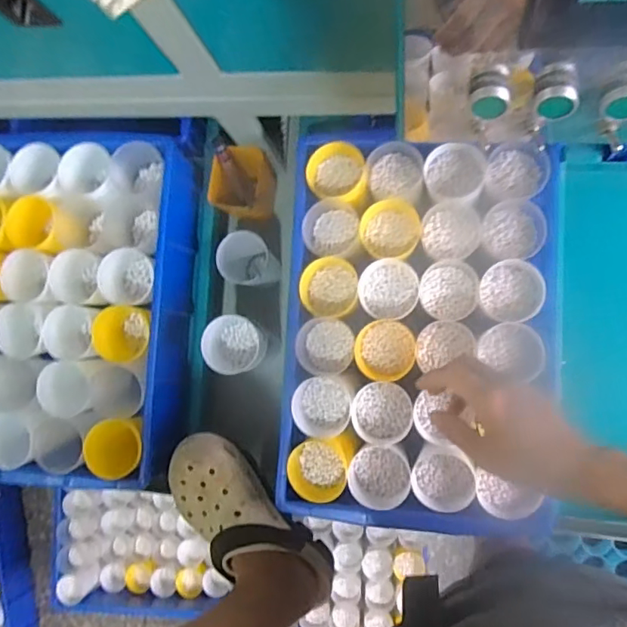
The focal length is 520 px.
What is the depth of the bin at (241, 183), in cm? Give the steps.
Opposite edges: (242, 145), (242, 219)
True size ≈ 9.7 cm
Size in pixels = 219 − 145 = 74 px
Depth = focal length × true size ÷ size in pixels = 520 × 9.7 ÷ 74 = 68.2 cm
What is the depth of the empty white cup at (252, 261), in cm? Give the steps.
Opposite edges: (215, 261), (279, 261)
True size ≈ 8.4 cm
Size in pixels = 279 − 215 = 64 px
Depth = focal length × true size ÷ size in pixels = 520 × 8.4 ÷ 64 = 68.2 cm
